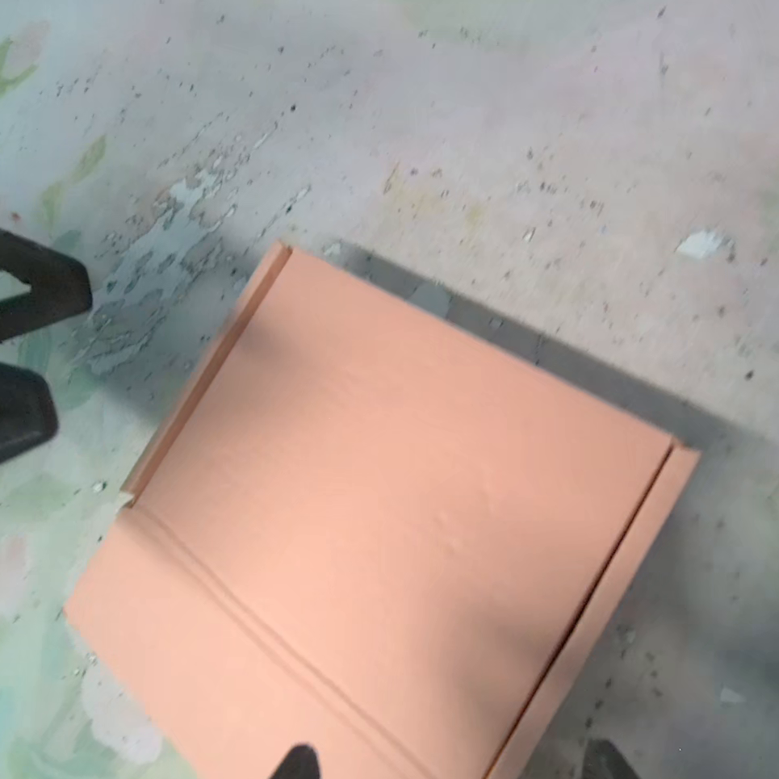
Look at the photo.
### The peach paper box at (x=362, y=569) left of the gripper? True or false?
True

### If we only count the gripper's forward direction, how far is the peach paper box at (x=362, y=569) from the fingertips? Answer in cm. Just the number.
6.3

